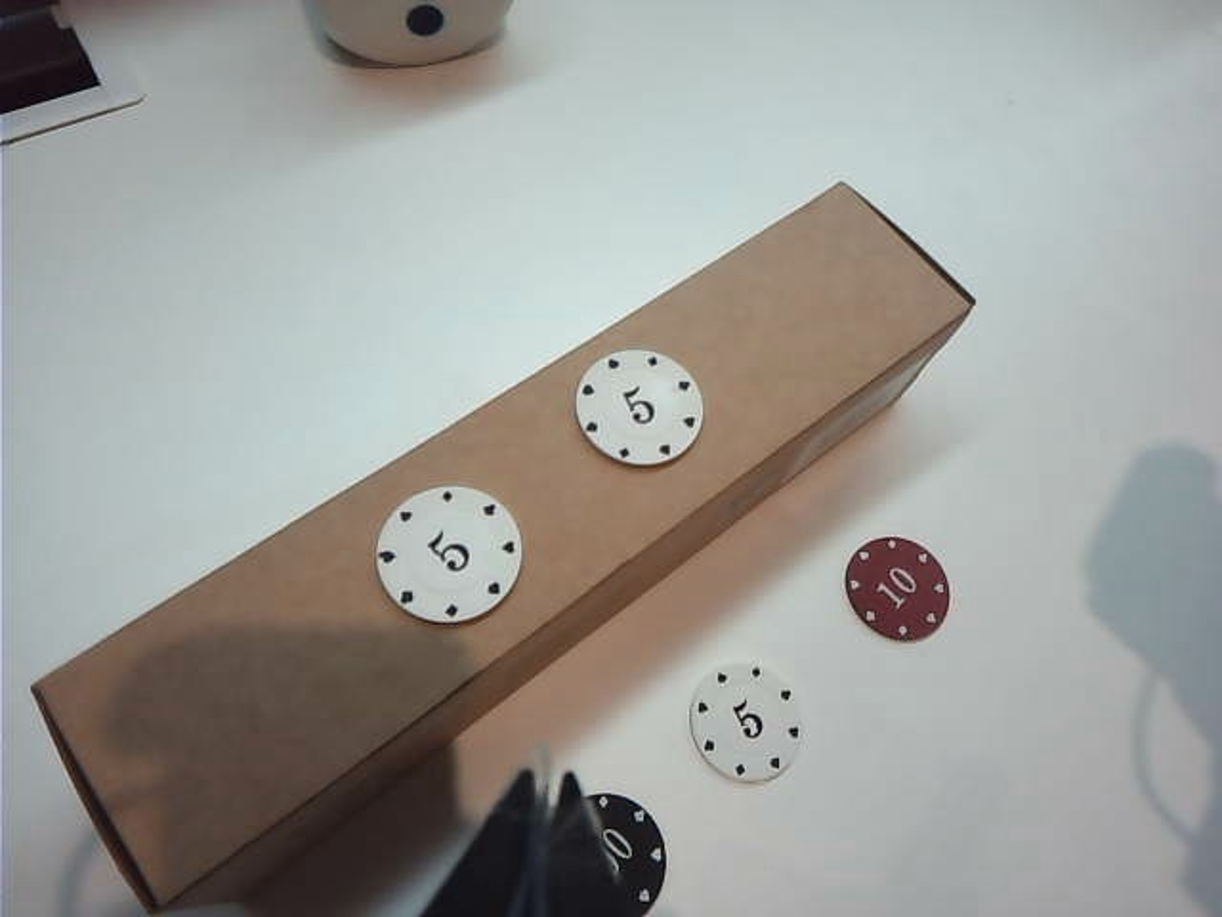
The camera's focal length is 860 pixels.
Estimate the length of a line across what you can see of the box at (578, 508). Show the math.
Physical span ≈ 29.0 cm
Endpoints: (92, 817), (945, 276)
Span in the image = √((945 − 92)² + (817 − 276)²) = 1010 px
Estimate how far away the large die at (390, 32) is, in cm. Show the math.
Physical span ≈ 7.2 cm
Endpoints: (329, 32), (497, 32)
Span in the image = 497 − 329 = 168 px
Depth = focal length × physical span / span in the image = 860 × 7.2 / 168 = 36.9 cm
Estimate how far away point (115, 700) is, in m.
0.214
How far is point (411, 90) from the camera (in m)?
0.383
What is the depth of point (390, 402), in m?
0.325
